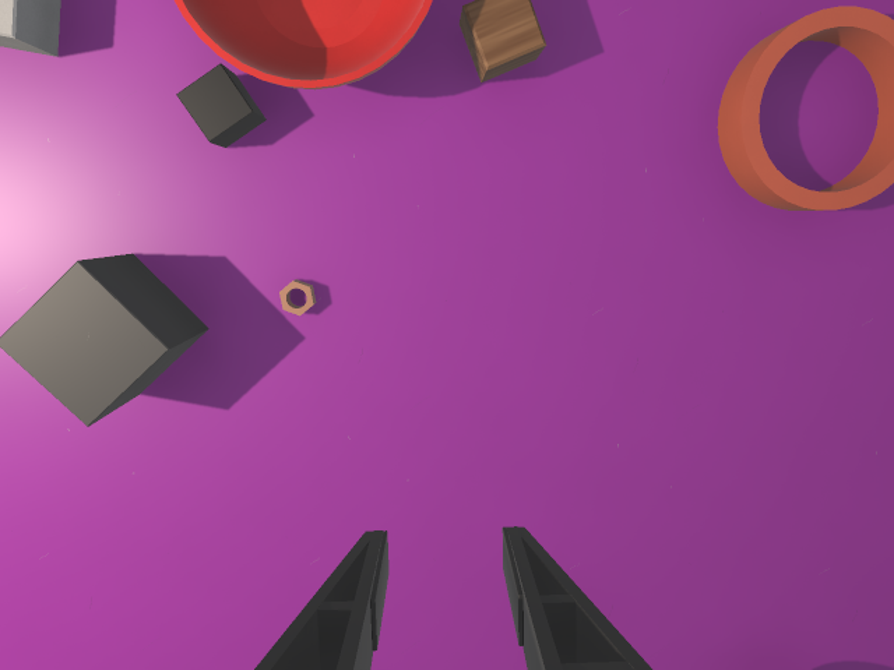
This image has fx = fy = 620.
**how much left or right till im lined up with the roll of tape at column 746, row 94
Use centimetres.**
14.5 centimetres to the right

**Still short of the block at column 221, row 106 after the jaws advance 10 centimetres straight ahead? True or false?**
true

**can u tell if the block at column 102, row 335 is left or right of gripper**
left

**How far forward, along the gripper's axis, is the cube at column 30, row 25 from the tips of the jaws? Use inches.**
7.1 inches

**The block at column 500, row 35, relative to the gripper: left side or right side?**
right

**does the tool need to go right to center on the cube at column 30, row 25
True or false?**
false

